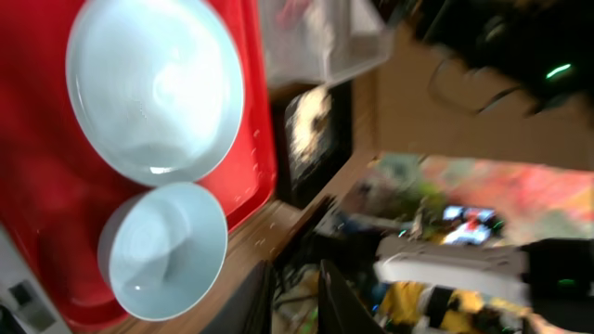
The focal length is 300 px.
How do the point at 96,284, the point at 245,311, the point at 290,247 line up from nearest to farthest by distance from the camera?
the point at 245,311 < the point at 96,284 < the point at 290,247

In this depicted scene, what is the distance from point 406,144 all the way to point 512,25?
2.432 feet

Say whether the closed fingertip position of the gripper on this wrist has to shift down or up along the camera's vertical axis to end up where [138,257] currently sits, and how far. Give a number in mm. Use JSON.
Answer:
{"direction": "down", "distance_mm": 51}

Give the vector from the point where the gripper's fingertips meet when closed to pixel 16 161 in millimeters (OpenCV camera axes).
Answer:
(-188, -38, 105)

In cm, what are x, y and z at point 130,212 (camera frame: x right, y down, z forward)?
(-13.6, 3.7, 24.3)

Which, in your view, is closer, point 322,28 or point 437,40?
point 437,40

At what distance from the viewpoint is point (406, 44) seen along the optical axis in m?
0.830

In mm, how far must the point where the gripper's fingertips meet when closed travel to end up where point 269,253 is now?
424

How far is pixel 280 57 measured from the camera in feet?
1.463

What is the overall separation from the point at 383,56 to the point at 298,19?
0.212 m

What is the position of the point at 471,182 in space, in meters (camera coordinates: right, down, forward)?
(1.478, 0.123, 2.549)

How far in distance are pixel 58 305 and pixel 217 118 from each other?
0.728ft

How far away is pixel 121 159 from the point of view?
0.261m

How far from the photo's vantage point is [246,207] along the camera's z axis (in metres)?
0.416

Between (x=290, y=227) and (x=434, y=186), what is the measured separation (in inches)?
97.96

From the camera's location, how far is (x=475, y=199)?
2603 millimetres

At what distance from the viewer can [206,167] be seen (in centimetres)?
33.7

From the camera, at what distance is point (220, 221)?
31.5 cm

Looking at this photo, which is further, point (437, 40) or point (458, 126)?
point (458, 126)

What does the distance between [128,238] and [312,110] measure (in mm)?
373

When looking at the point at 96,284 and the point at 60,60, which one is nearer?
the point at 60,60

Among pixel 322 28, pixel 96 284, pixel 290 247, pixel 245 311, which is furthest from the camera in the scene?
pixel 290 247

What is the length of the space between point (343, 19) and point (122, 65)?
1.612 ft

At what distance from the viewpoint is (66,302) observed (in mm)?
231

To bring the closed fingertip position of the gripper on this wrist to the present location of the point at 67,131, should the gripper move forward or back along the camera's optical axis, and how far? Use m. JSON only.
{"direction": "forward", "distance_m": 0.128}

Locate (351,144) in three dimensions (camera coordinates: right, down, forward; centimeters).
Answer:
(11.8, -5.2, 66.0)

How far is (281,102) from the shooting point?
434 millimetres
